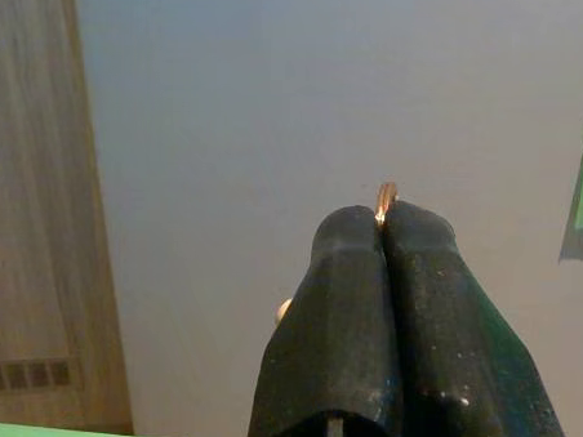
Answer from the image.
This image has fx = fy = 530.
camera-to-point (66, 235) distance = 75.4 centimeters
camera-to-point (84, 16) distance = 50.2 centimeters
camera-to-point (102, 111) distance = 55.3 centimeters
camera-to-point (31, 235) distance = 75.2 centimeters
